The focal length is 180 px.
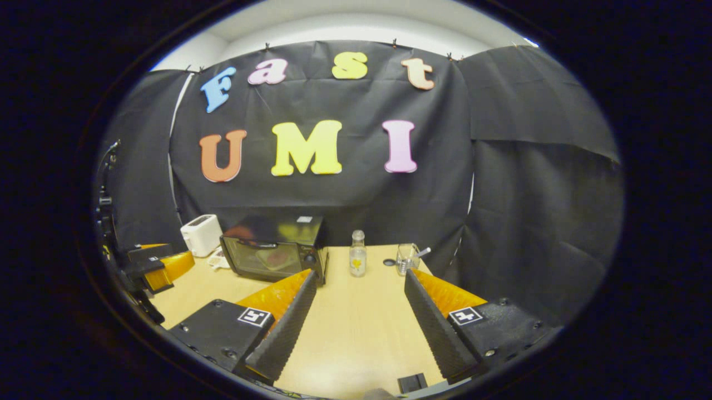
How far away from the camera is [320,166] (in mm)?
830

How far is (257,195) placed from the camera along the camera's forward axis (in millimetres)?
803

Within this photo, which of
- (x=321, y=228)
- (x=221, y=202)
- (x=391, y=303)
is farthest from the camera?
(x=221, y=202)

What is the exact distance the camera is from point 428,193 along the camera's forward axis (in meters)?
0.892

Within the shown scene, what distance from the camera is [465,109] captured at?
31.21 inches

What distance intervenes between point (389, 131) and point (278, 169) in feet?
1.924

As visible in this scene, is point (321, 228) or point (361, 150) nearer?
point (321, 228)

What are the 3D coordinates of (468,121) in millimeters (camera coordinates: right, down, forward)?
(681, -575, 811)

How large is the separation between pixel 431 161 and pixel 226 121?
3.710ft

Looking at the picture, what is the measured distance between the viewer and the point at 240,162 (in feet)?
2.421

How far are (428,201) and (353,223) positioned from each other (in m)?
0.419

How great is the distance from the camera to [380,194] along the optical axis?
0.872 meters

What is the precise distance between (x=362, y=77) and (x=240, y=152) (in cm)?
80.5

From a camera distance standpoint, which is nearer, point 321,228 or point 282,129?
point 321,228

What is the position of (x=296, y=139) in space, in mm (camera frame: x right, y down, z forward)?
(-294, -364, 791)

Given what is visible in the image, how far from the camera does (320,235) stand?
57.2cm

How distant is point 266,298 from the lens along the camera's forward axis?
91 mm

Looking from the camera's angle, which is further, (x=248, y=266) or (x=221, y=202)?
(x=221, y=202)

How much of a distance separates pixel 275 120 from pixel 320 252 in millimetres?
759

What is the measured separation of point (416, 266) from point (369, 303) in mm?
235

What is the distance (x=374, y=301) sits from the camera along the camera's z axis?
1.518ft

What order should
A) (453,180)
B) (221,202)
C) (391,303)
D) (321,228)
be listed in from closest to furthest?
(391,303) → (321,228) → (221,202) → (453,180)

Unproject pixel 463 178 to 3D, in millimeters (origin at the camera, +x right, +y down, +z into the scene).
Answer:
(610, -168, 876)
